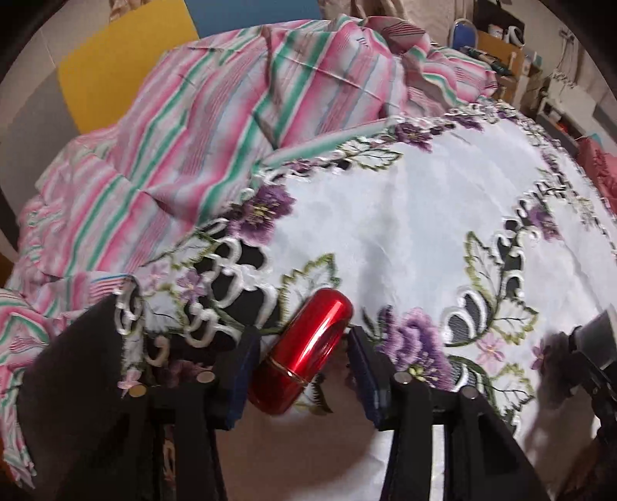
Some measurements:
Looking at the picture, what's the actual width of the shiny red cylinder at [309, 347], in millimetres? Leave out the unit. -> 27
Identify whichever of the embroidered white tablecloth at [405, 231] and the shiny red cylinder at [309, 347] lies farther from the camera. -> embroidered white tablecloth
